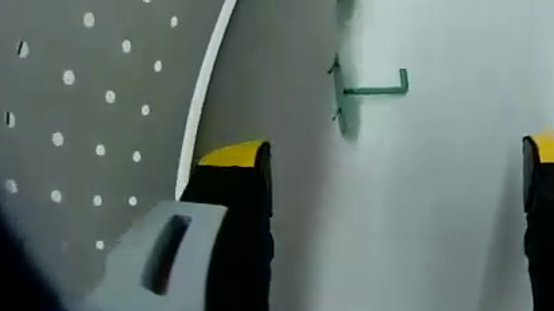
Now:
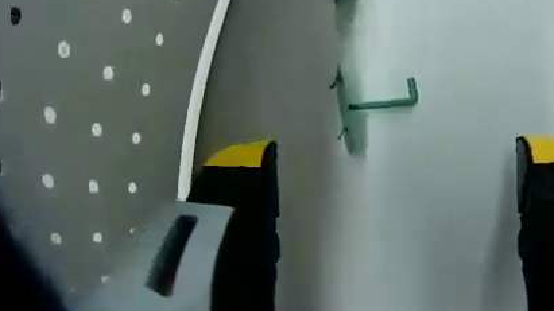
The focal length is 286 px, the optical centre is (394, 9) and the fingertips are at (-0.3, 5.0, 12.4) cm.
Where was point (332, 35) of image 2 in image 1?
[331, 27]
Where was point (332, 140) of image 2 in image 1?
[326, 122]
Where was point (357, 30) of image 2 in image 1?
[356, 25]
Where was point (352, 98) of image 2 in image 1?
[347, 84]
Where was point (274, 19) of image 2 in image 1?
[279, 11]
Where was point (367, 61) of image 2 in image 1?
[363, 53]
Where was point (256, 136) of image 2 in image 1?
[250, 135]
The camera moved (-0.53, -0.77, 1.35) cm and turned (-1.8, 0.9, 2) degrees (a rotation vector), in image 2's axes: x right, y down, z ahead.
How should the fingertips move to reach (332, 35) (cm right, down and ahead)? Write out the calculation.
Match in image 1: (331, 27)
Lens distortion: small
With the camera's turn undone = (331, 27) rotated by (1.8, -0.9, -2) degrees = (327, 20)
Shift in y = 20 − 35 = -15 px
Pixels from centre = 20 − 9 = 11 px
Depth = (focal length × move down − pixels from centre × move ahead) ÷ shift = (286 × (-0.77) − 11 × 1.35) ÷ (-15) = (-220.22 − 14.85) ÷ (-15) = -235.07 ÷ (-15) = 15.7 cm
Right of the camera = (x − centre x) × depth ÷ focal length = (332 − 394) × 15.7 ÷ 286 = -3.4 cm
Down from the camera = (y − centre y) × depth ÷ focal length = (35 − 9) × 15.7 ÷ 286 = 1.4 cm
Offset = (right, down, depth) − fingertips = (-3.4, 1.4, 15.7) − (-0.3, 5.0, 12.4) = (-3.1, -3.6, 3.3) cm
Between the fingers? no
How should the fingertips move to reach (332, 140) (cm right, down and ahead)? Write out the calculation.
Match in image 1: (326, 122)
Lens distortion: too large to triangulate
Depth ≈ 13.7 cm
Right of the camera ≈ -3.3 cm
Down from the camera ≈ 6.9 cm
Offset = (right, down, depth) − fingertips = (-3.3, 6.9, 13.7) − (-0.3, 5.0, 12.4) = (-3.0, 1.9, 1.3) cm
Between the fingers? no
